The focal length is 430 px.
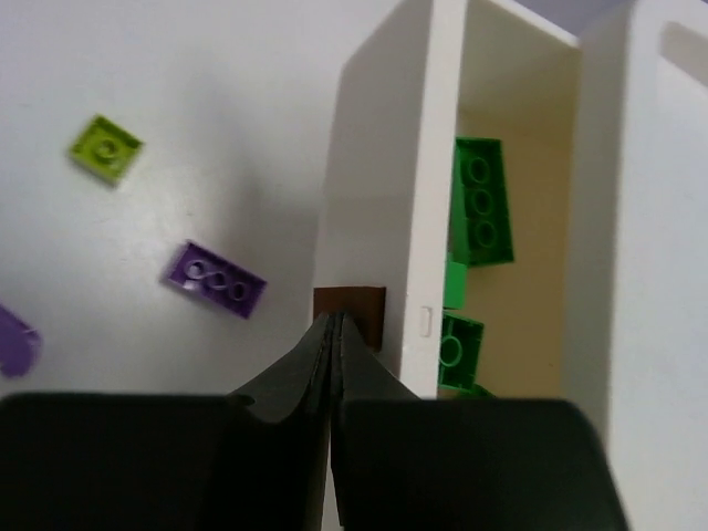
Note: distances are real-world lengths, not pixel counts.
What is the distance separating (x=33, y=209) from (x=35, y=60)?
0.096 meters

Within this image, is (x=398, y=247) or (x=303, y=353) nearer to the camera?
(x=303, y=353)

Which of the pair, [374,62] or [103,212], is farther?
[103,212]

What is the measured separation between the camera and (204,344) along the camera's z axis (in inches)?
12.40

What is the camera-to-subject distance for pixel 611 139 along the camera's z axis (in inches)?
5.95

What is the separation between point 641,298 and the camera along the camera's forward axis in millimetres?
147

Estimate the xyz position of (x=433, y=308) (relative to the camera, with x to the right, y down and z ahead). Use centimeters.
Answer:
(2.1, 1.0, 11.8)

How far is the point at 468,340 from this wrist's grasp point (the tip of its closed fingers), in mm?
65

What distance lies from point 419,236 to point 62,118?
27.8cm

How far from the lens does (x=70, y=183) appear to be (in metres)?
0.280

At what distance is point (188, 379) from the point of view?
0.308m

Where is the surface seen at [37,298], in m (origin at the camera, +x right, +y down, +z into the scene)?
(-0.199, 0.016, 0.268)

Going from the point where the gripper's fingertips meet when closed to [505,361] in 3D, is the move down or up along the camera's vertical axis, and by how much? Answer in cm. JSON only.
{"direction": "down", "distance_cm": 2.6}

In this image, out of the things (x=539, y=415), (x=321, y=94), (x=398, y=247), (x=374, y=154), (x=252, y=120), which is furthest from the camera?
(x=321, y=94)

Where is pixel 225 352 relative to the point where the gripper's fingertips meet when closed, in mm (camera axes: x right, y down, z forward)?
(-90, 43, 172)

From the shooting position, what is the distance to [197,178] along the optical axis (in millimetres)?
318

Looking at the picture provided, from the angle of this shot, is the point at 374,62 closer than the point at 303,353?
No

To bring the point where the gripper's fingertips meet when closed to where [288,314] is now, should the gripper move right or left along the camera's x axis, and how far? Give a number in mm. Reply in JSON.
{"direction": "left", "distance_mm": 47}

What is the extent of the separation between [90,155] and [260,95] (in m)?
0.135

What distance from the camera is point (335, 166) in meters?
0.188

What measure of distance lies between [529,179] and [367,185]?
10.9 cm

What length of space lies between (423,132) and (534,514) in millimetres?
110

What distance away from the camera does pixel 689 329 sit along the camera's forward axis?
177 millimetres

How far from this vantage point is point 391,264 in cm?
12.6

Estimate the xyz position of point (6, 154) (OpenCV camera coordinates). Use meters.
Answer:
(-0.215, -0.073, 0.264)

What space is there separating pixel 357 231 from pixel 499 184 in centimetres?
8.4

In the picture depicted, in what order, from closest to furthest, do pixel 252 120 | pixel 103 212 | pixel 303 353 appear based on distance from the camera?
pixel 303 353 → pixel 103 212 → pixel 252 120
